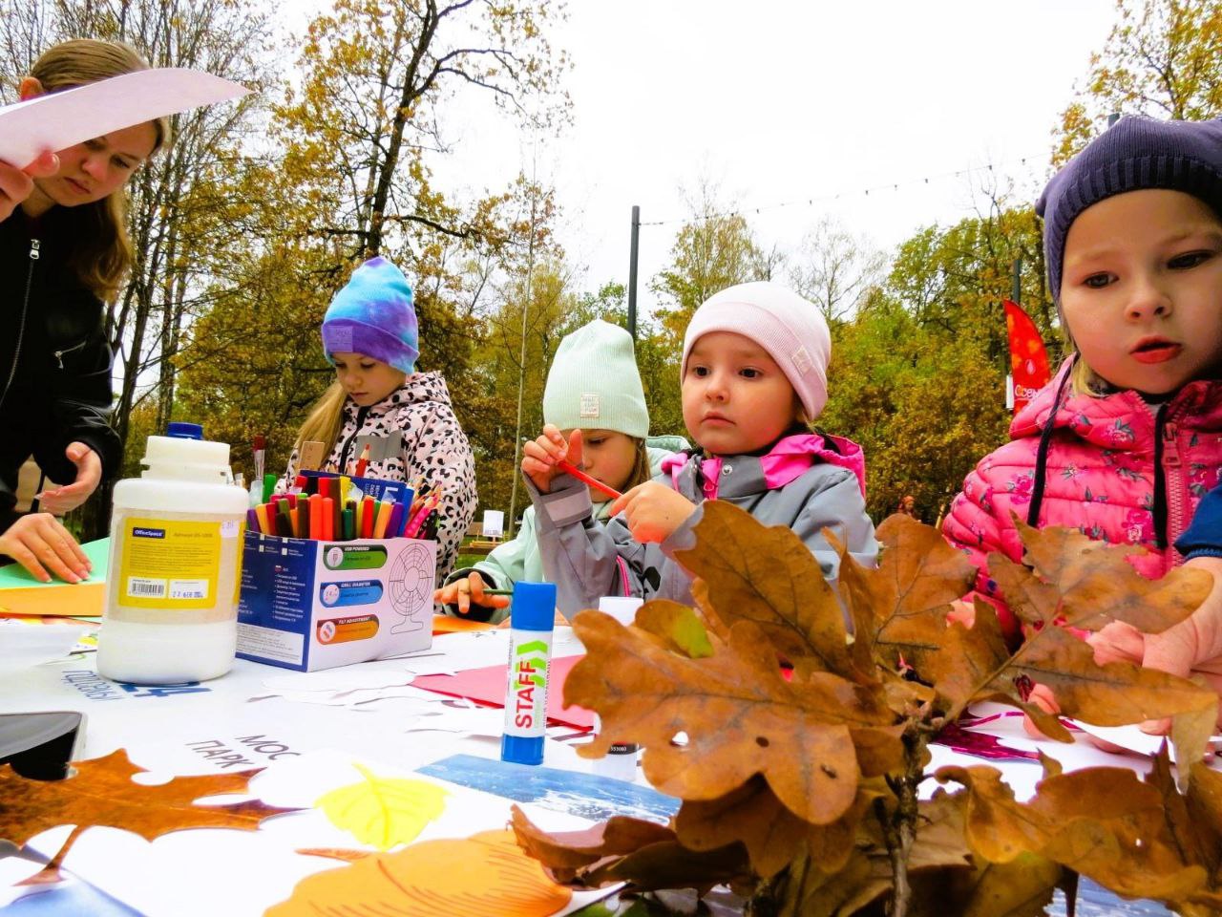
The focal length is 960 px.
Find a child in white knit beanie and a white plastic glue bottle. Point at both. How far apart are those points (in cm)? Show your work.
Child in white knit beanie: at (729, 462), depth: about 117.9 cm
White plastic glue bottle: at (174, 565), depth: about 70.6 cm
Gap in the image plane: about 47.3 cm
Depth gap = 117.9 - 70.6 = 47.3 cm
Straight-line distance = sqrt(gap in the image plane^2 + depth gap^2) = sqrt(47.3^2 + 47.3^2) = 66.9 cm
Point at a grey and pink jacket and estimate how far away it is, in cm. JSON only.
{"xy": [742, 481], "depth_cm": 115.1}
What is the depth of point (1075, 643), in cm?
34.9
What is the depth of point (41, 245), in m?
1.355
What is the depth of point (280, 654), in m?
0.811
